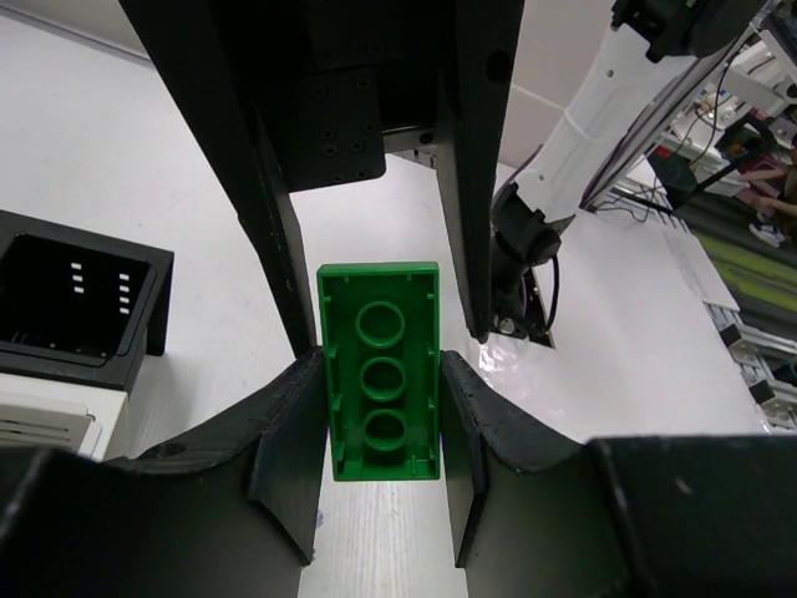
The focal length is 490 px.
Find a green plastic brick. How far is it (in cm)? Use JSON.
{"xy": [380, 308], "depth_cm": 13.2}
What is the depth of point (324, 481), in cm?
40.8
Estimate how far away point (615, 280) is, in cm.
79.8
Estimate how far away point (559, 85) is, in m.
0.771
